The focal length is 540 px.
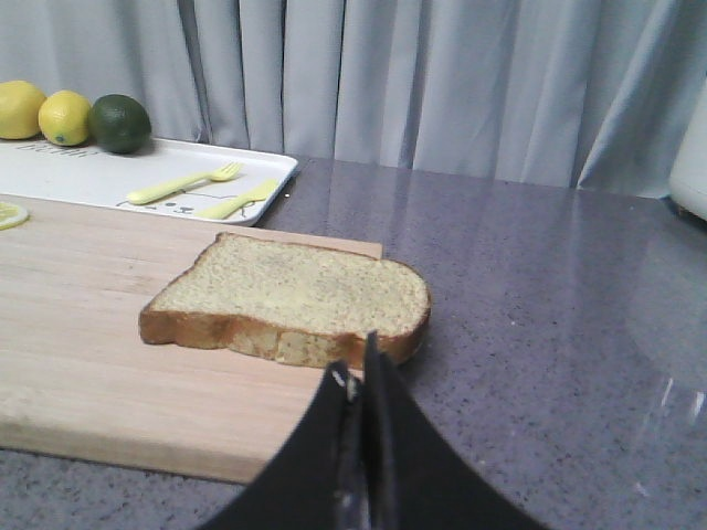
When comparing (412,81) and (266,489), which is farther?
(412,81)

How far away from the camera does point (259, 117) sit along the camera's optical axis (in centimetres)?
76.1

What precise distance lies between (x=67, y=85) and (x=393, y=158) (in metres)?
0.47

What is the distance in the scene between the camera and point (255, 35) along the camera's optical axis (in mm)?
720

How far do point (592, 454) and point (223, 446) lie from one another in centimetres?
17.0

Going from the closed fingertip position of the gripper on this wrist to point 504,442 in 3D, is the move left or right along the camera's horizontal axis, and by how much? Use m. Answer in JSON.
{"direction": "right", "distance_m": 0.070}

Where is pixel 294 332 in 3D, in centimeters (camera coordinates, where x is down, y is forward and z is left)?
(3.9, 26.4, 2.7)

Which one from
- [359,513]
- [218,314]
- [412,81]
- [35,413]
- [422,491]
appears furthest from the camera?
[412,81]

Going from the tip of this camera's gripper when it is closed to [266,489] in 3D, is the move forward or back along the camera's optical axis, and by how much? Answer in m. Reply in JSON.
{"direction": "back", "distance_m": 0.047}

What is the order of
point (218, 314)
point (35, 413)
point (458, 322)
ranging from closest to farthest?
1. point (35, 413)
2. point (218, 314)
3. point (458, 322)

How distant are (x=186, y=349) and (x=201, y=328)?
0.56 inches

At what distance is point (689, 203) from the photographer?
626mm

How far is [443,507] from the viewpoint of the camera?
64mm

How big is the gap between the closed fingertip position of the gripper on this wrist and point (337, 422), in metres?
0.03

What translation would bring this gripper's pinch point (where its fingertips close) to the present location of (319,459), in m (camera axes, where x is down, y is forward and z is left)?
(-0.003, -0.040, 0.007)

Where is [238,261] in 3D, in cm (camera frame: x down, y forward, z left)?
(0.5, 33.3, 6.9)

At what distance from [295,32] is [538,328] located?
524 mm

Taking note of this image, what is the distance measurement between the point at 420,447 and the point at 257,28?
725mm

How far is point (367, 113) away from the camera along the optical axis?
0.75 metres

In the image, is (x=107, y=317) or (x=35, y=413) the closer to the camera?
(x=35, y=413)

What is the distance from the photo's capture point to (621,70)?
2.300ft

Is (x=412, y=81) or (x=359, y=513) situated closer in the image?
(x=359, y=513)

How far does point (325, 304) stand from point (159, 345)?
86 millimetres

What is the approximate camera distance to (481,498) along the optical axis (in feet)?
0.22

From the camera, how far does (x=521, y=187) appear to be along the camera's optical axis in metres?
0.74

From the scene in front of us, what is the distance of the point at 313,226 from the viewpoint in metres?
0.51

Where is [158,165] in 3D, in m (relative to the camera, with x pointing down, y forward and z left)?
(-0.100, 0.627, 0.220)
